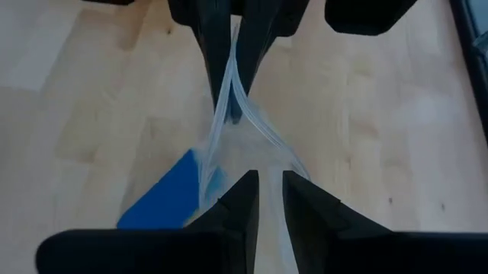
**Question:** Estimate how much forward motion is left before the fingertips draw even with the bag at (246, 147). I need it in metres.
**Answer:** About 0.180 metres

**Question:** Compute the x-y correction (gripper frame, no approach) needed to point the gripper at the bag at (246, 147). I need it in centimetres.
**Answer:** Left by 1.1 centimetres, then down by 6.0 centimetres

